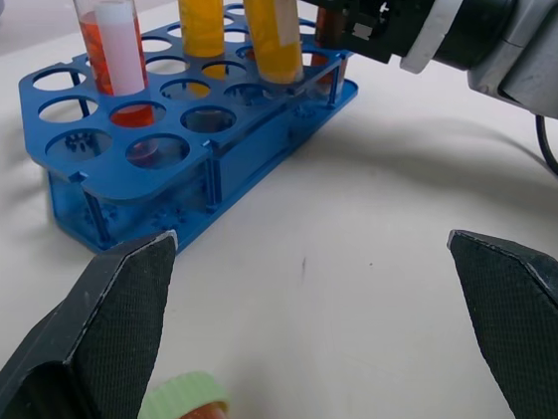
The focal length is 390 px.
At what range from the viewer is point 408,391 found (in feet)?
0.474

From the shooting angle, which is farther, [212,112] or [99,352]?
[212,112]

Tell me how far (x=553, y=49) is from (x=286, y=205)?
0.144 m

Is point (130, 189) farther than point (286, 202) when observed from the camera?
No

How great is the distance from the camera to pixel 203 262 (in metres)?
0.189

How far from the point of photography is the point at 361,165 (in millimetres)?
253

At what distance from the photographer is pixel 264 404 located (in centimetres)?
13.9

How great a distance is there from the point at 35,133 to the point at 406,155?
216 millimetres

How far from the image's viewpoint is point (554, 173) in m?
0.256

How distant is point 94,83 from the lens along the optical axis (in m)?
0.215

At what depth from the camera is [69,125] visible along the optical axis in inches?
7.44

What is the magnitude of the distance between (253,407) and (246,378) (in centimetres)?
1.1

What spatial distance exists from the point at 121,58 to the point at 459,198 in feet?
0.667

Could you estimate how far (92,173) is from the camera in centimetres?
16.4

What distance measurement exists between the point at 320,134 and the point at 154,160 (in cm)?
13.3

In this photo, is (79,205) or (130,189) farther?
(79,205)

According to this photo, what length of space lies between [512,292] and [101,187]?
0.145 m

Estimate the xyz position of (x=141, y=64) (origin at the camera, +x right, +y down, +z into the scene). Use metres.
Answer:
(-0.075, -0.080, 0.213)

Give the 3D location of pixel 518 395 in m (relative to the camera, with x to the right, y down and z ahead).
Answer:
(0.046, 0.035, 0.074)

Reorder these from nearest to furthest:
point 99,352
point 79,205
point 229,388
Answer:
point 99,352 < point 229,388 < point 79,205

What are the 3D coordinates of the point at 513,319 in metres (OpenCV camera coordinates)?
(0.045, 0.021, 0.075)

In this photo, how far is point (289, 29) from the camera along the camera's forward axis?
0.218 meters

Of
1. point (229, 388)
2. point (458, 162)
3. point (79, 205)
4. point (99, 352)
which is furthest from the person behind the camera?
point (458, 162)
